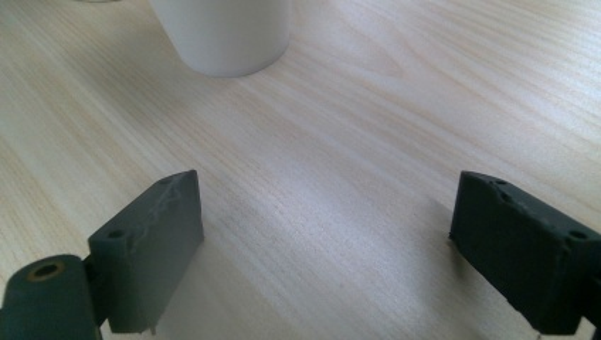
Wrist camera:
<question>Which of these is closer to the viewer: pixel <47, 207> or pixel <58, 71>?
A) pixel <47, 207>
B) pixel <58, 71></question>
<answer>A</answer>
<question>Need to know the nearer one: pixel <418, 318> or pixel <270, 65>.
A) pixel <418, 318>
B) pixel <270, 65></question>
<answer>A</answer>
<question>In the actual world, pixel <418, 318> is how far from pixel <270, 65>?
A) 73 mm
B) 149 mm</question>
<answer>B</answer>
<question>distance from camera to pixel <387, 97>?
A) 166 mm
B) 328 mm</question>
<answer>A</answer>
<question>How far back from the lens is pixel <279, 67>?
A) 537 mm
B) 182 mm
C) 924 mm
D) 313 mm</question>
<answer>B</answer>
<question>Tell me the distance between pixel <58, 71> and pixel <24, 129>.
A) 44 mm
B) 95 mm
C) 204 mm</question>
<answer>A</answer>
<question>I want to know how far pixel <24, 129> is from the camera.
A) 115 mm
B) 164 mm
C) 233 mm
D) 332 mm</question>
<answer>B</answer>
<question>Estimate the true distance between pixel <47, 207> and pixel <387, 97>.
A) 84 mm
B) 174 mm</question>
<answer>B</answer>
